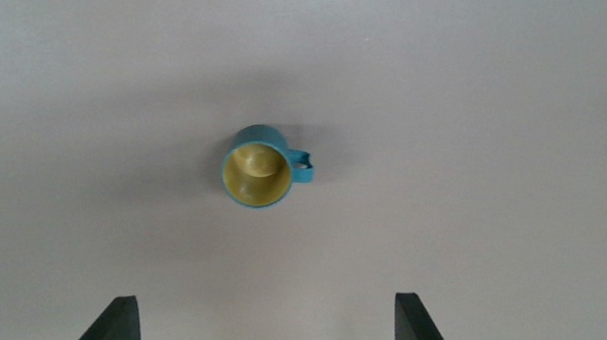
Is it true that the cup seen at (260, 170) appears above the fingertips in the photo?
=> yes
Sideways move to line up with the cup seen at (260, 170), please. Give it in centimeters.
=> left by 3
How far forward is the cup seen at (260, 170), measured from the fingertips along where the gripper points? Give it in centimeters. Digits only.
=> 42
